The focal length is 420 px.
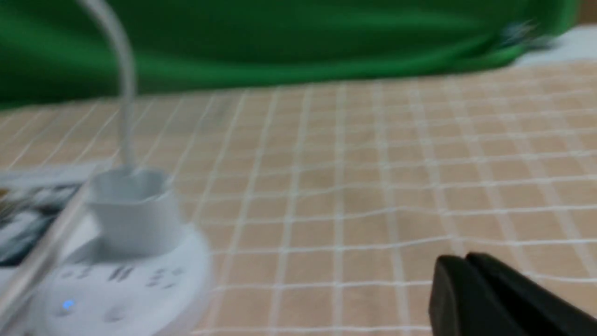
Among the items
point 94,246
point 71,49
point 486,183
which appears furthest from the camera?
point 71,49

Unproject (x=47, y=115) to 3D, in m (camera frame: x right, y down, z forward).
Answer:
(-0.379, -0.087, 0.621)

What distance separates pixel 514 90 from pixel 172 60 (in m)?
0.464

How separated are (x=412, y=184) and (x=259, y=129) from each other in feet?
0.686

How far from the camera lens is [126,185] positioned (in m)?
0.331

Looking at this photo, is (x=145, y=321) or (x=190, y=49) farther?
(x=190, y=49)

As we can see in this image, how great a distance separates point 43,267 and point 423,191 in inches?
13.85

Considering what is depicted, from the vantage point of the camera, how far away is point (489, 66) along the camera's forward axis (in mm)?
588

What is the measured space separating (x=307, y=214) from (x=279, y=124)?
0.564ft

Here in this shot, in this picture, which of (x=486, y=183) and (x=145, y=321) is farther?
(x=486, y=183)

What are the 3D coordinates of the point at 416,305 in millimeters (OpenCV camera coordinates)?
(81, 96, 314)

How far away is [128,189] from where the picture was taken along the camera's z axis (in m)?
0.332

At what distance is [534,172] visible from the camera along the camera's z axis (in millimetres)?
417

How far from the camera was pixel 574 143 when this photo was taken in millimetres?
447

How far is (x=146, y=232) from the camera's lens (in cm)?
33.5

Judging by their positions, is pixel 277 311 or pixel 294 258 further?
pixel 294 258

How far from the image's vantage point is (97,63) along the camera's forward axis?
61.2cm

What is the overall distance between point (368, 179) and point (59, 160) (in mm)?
379

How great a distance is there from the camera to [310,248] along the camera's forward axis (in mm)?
370

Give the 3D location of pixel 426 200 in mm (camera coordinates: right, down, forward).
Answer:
(114, 24, 403)

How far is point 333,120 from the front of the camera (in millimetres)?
532

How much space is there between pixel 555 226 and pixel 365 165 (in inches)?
7.17

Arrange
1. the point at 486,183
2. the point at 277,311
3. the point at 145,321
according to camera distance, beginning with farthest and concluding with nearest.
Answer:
the point at 486,183 → the point at 277,311 → the point at 145,321
